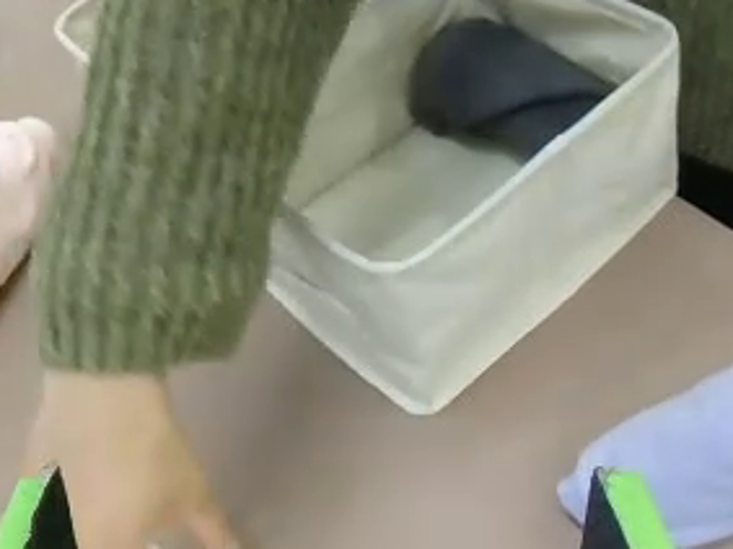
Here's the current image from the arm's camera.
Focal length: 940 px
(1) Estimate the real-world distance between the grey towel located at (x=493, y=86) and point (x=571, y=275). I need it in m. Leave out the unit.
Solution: 0.160
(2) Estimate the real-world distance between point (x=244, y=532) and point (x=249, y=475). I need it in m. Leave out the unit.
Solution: 0.041
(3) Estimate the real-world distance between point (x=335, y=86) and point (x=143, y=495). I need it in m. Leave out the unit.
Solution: 0.364
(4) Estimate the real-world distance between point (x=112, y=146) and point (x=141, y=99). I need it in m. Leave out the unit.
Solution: 0.026
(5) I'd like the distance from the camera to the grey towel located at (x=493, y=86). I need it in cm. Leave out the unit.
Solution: 69.7
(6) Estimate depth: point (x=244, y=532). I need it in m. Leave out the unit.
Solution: 0.593
